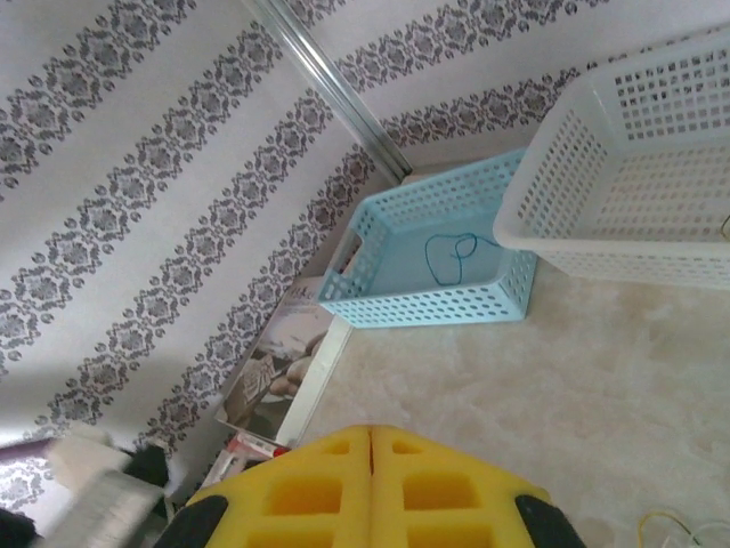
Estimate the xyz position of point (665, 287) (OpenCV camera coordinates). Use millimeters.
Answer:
(283, 8, 419)

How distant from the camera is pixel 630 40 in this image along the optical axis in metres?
0.486

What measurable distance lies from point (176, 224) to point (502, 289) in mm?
495

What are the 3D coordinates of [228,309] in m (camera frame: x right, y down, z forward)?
(-0.229, 0.052, 0.752)

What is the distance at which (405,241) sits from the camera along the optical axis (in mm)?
729

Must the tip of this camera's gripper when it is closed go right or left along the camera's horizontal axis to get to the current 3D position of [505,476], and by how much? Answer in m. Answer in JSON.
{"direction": "right", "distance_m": 0.021}

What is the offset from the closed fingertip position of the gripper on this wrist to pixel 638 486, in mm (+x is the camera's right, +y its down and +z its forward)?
(209, 124, 247)

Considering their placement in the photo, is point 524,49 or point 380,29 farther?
point 380,29

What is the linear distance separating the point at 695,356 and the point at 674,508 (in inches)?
4.86

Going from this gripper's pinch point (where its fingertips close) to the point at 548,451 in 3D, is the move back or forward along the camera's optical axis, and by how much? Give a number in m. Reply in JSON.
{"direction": "forward", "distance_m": 0.305}

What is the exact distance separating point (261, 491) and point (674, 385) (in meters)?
0.408

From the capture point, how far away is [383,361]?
23.57 inches

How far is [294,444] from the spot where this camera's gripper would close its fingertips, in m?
0.548

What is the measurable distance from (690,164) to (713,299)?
171 mm

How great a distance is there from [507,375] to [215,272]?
0.485 m

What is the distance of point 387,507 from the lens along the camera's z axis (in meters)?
0.061

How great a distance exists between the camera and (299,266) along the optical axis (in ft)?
2.707

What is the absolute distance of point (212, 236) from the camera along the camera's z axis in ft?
2.370

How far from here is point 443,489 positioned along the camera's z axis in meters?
0.072

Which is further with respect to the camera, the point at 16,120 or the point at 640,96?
the point at 16,120

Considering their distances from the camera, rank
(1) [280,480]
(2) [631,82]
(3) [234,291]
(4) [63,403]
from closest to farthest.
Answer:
(1) [280,480]
(2) [631,82]
(4) [63,403]
(3) [234,291]

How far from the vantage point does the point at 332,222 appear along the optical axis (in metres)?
0.857

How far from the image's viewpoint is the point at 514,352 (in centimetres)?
48.2

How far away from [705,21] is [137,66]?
683 millimetres

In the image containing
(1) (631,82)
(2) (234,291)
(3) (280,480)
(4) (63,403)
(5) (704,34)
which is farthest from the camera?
(2) (234,291)

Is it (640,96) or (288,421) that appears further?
(288,421)

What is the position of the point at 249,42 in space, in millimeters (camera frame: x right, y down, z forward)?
(-187, -380, 718)
